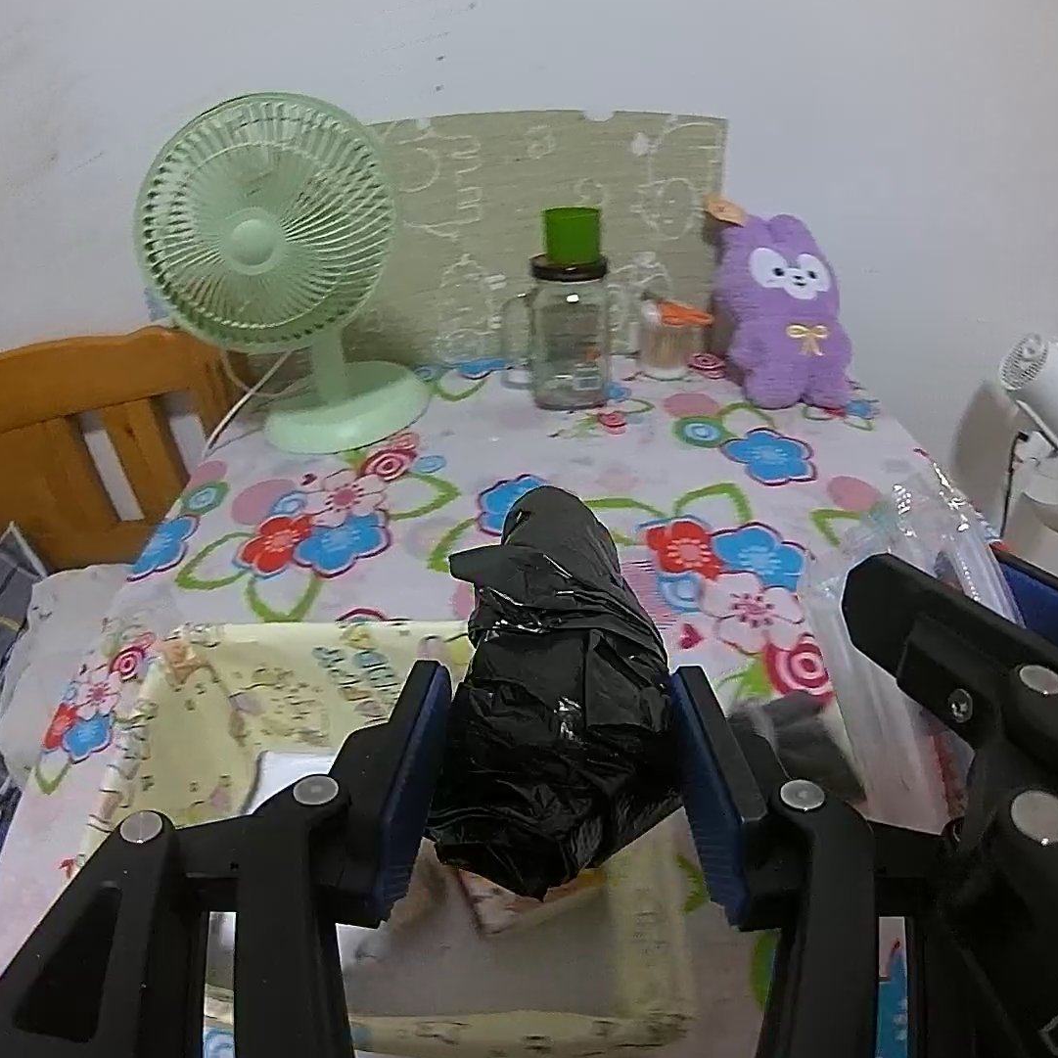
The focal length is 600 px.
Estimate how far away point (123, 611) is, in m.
0.364
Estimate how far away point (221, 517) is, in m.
0.454
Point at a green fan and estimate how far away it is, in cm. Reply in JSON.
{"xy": [265, 210], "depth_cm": 35.3}
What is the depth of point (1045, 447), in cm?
61.4
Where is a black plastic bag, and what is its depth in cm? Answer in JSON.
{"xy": [559, 762], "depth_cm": 9.9}
